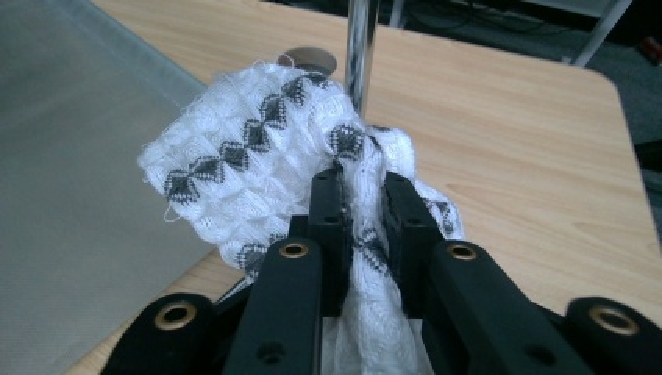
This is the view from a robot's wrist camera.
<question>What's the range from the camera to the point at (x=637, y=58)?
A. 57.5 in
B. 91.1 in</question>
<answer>A.</answer>
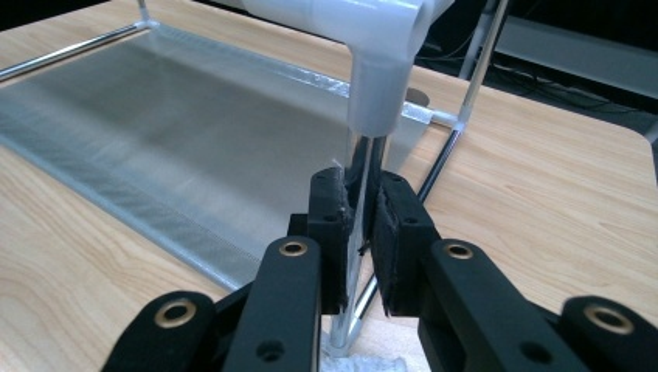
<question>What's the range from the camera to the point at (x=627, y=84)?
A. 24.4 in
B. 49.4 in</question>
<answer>B.</answer>
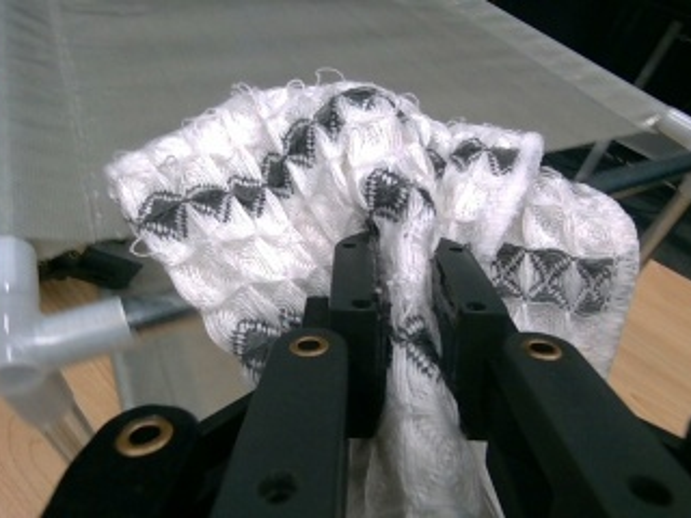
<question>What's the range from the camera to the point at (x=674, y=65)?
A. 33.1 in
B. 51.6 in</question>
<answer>B.</answer>
